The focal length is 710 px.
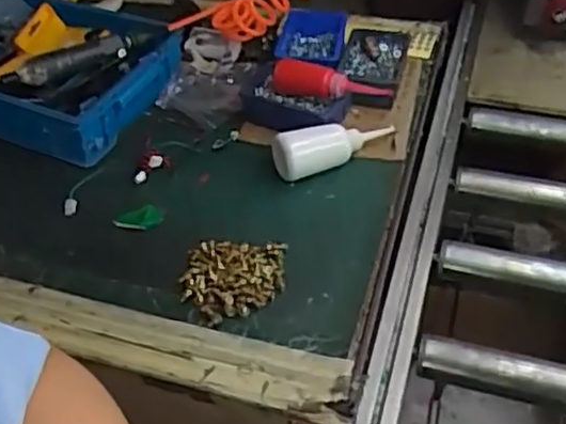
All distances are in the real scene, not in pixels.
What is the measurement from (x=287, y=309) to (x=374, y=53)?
488mm

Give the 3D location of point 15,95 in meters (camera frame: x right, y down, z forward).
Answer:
(-0.383, -0.167, 0.998)

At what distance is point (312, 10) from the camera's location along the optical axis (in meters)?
1.17

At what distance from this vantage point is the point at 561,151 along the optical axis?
1101mm

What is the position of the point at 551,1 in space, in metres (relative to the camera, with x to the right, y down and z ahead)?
(0.435, -0.341, 1.156)

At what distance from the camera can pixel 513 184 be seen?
97.8 cm

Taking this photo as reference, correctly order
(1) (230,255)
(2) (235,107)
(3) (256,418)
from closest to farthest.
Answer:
(3) (256,418) < (1) (230,255) < (2) (235,107)

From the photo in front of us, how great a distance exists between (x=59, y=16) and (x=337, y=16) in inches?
18.28

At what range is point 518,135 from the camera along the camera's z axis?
1.10 meters

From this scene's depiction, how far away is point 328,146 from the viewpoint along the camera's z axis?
0.94 meters

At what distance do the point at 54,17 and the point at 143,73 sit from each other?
0.23 metres

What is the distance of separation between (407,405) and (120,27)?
94.8 cm

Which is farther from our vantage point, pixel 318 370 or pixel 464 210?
pixel 464 210

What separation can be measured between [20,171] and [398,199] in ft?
1.82

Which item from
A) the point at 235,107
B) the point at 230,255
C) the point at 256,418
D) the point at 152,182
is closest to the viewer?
the point at 256,418

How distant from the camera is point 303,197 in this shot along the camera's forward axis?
3.088ft

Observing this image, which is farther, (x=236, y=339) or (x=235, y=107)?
(x=235, y=107)

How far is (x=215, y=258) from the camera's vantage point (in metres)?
0.83

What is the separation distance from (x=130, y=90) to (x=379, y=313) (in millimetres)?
499

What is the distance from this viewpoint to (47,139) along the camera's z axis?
1001 millimetres

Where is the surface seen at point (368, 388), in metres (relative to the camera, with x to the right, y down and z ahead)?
(0.086, 0.176, 0.721)

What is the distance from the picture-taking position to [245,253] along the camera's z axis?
2.729 ft

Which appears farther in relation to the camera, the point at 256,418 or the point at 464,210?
the point at 464,210
